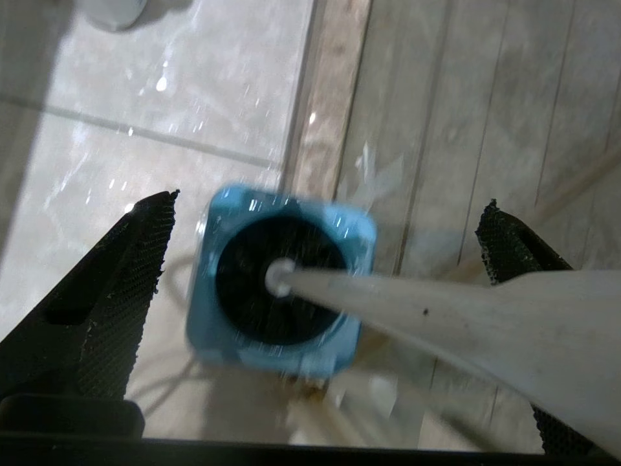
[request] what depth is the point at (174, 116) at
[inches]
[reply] 15.3 inches.
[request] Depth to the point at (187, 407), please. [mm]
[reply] 403 millimeters.
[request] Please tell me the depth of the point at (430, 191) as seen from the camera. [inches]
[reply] 17.3 inches.
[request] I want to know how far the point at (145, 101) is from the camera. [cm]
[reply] 38.1 centimeters.
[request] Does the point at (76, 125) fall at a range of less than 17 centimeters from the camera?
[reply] No.
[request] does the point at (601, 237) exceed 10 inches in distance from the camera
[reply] Yes.
